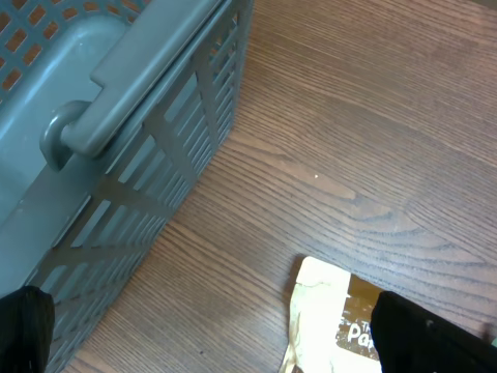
<question>Along the gripper's forward direction, how far do the fingertips have left to the grey basket at (x=12, y=81)?</question>
<answer>316 mm</answer>
<question>sideways move needed to align with the grey basket at (x=12, y=81)?</question>
<answer>218 mm to the left</answer>
